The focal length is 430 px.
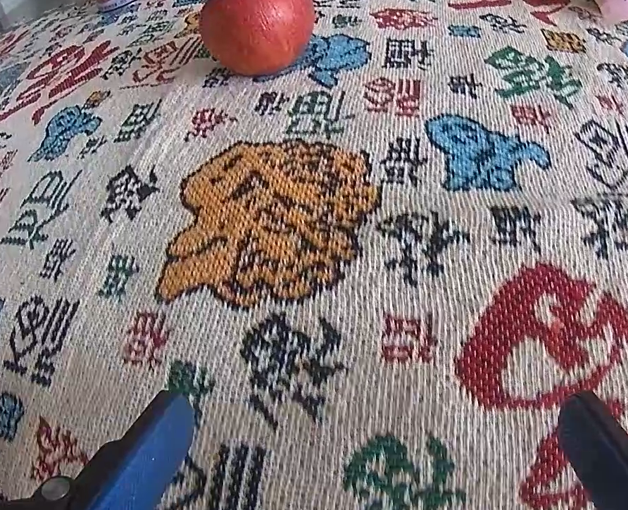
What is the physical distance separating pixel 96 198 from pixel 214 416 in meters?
0.133

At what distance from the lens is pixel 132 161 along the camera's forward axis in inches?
8.39

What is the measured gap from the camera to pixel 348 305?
14.9 centimetres

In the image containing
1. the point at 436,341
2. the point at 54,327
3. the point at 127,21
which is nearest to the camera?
the point at 436,341

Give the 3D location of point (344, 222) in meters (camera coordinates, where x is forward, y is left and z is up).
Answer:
(0.171, -0.012, 0.013)

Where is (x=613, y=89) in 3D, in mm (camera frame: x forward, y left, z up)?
(206, -180, 105)

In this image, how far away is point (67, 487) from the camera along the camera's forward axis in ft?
0.217

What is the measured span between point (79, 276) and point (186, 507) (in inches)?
4.34

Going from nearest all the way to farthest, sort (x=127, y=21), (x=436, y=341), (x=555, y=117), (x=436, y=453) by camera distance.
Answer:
1. (x=436, y=453)
2. (x=436, y=341)
3. (x=555, y=117)
4. (x=127, y=21)

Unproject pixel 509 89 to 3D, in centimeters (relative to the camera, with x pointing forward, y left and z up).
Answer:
(21.0, -10.5, 9.3)

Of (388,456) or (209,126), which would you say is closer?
(388,456)

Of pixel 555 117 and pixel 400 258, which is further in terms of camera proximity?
pixel 555 117

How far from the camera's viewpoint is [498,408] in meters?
0.120

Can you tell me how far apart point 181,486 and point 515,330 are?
0.402 feet

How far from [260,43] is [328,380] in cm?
17.8

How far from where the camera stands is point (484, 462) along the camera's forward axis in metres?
0.111

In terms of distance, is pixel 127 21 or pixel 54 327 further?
pixel 127 21

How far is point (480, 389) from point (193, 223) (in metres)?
0.131

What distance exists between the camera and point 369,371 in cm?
13.4

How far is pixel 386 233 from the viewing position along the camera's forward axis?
161mm

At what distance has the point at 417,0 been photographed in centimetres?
29.6

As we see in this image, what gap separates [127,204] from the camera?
0.645 ft

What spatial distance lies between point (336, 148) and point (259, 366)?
0.106 metres
